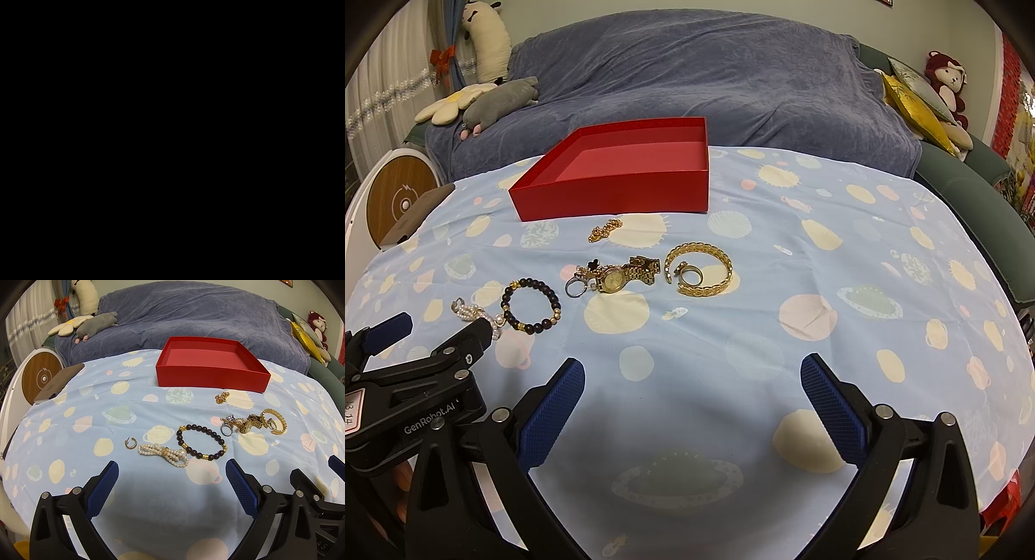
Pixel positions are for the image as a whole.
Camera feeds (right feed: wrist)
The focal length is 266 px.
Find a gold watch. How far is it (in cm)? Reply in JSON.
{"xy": [625, 276], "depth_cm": 21.8}
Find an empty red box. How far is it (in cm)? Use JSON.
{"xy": [612, 196], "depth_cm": 26.5}
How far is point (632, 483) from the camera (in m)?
0.12
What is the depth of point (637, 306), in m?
0.20
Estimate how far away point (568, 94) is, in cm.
95.1
